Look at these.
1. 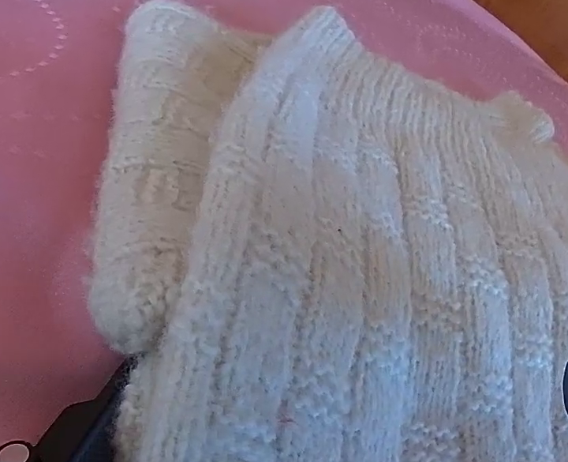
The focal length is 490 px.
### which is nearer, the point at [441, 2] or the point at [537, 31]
the point at [441, 2]

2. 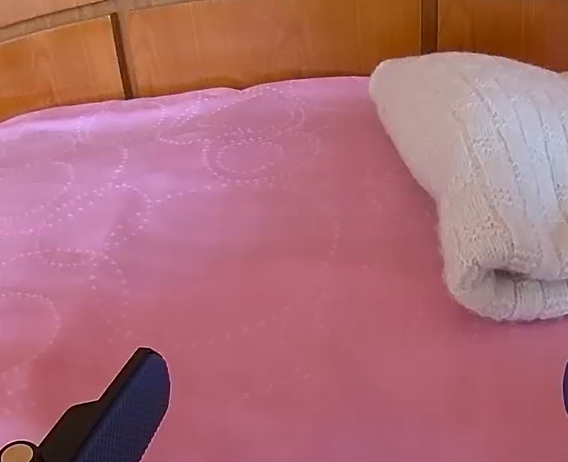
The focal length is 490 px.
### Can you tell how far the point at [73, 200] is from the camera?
0.396 m

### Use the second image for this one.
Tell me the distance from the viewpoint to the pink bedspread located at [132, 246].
0.334 m

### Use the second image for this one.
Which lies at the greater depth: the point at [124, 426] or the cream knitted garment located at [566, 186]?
the cream knitted garment located at [566, 186]

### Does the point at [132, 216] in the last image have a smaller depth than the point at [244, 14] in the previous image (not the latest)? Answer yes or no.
no

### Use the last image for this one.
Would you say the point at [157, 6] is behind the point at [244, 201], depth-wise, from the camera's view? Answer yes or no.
yes

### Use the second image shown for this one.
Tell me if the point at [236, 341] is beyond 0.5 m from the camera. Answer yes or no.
no

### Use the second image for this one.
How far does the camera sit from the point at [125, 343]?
0.256 m

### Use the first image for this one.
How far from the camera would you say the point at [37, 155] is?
0.130 m

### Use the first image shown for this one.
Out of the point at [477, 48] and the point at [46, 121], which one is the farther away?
the point at [477, 48]

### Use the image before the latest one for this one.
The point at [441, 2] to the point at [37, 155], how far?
0.424 m

